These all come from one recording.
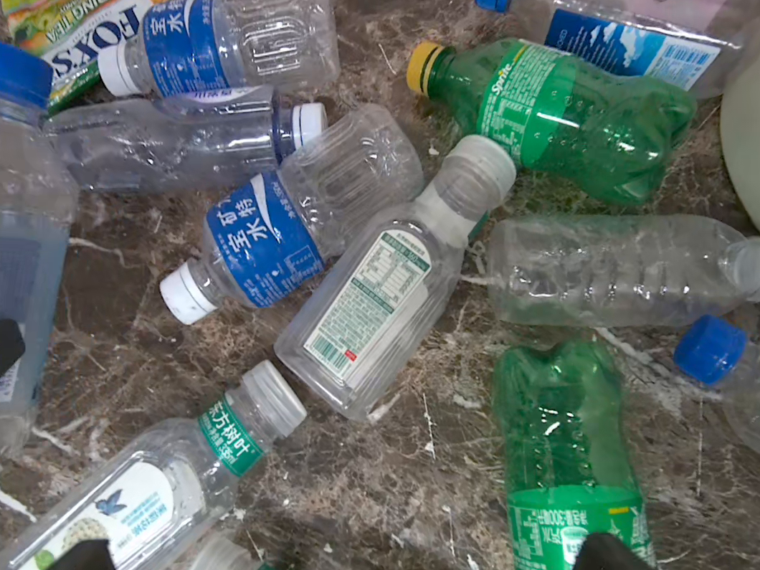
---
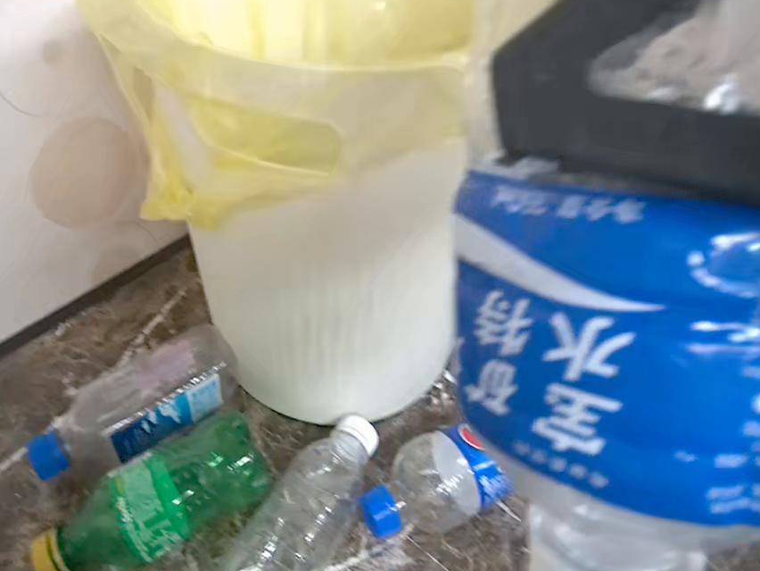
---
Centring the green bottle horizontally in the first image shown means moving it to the left.
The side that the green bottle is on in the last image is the left.
